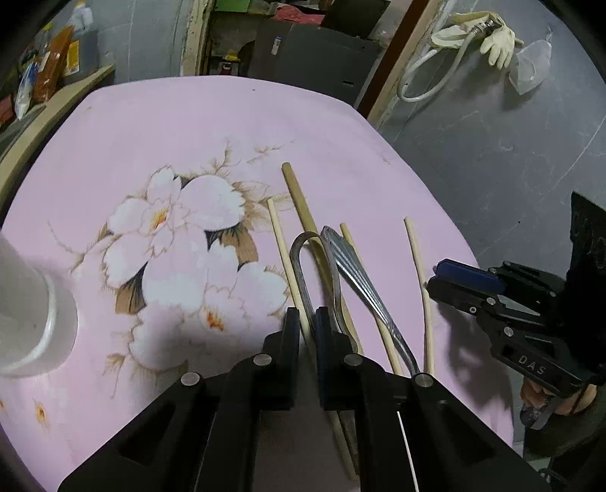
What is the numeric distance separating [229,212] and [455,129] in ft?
2.775

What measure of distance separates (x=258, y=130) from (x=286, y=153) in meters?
0.044

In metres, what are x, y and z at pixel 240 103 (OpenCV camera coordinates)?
(-0.077, -0.182, 0.229)

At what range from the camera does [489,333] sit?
0.338 feet

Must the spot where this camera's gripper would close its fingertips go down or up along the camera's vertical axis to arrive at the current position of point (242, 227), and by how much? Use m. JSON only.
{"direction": "up", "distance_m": 0.053}

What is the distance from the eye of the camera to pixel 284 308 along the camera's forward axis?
0.419 feet

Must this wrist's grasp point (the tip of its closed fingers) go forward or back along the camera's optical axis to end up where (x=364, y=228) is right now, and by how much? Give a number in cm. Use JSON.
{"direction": "forward", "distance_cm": 4.6}

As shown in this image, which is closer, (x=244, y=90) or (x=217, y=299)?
(x=217, y=299)

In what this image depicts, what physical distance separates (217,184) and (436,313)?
190 mm

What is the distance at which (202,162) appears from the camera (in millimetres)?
163

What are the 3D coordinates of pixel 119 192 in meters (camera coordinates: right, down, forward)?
(-0.137, -0.046, 0.127)

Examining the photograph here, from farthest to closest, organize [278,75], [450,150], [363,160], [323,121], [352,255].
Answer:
[278,75] > [450,150] > [323,121] > [363,160] > [352,255]

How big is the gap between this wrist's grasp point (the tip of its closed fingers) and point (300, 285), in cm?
1.8

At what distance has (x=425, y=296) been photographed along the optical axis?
15.6 centimetres

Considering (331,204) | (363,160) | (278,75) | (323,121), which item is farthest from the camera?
(278,75)

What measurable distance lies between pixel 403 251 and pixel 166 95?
326 millimetres

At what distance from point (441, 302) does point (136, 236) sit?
0.732ft

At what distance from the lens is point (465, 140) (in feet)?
1.900

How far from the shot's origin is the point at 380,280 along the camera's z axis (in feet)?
0.507

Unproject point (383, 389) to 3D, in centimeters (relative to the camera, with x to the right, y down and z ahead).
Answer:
(2.5, 4.3, 6.3)

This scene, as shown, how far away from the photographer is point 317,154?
0.705 feet

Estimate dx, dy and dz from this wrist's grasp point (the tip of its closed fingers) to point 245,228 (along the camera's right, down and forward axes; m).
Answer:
(-0.037, -0.052, 0.016)

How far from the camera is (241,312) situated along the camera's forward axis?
0.381 ft

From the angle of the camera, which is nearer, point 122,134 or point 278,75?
point 122,134

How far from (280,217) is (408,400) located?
135mm

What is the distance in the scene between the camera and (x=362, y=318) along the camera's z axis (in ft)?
0.448

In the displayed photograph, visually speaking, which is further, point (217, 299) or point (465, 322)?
point (465, 322)
